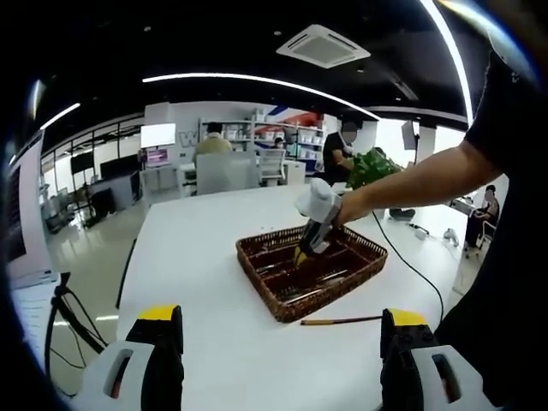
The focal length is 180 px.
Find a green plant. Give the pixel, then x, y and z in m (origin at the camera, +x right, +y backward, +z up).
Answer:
[370, 167], at (0.414, -0.773, 0.266)

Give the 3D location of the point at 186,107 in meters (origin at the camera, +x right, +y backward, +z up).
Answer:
(-2.511, -3.425, 2.949)

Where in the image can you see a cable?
[408,264]

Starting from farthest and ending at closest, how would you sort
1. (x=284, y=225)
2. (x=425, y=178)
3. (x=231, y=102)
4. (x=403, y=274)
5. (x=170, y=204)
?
(x=231, y=102) → (x=170, y=204) → (x=284, y=225) → (x=403, y=274) → (x=425, y=178)

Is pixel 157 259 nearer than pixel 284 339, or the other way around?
pixel 284 339

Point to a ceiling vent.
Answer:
(323, 45)

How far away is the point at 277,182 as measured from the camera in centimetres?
324.2

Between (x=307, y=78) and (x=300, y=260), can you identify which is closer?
(x=300, y=260)

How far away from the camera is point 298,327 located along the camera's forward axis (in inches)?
11.48

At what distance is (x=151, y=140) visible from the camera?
1.975 metres

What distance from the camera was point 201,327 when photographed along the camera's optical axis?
0.863ft

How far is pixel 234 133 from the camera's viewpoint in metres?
4.190

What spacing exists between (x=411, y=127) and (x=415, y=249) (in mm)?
1811

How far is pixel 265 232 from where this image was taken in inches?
24.84

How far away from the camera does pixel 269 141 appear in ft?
14.940

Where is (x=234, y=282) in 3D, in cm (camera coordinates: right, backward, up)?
(-11.7, -39.4, -13.8)

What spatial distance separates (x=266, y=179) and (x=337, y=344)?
9.822 ft

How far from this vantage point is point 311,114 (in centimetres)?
481.9

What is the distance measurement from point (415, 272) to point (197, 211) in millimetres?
912

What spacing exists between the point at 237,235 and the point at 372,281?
0.443 m
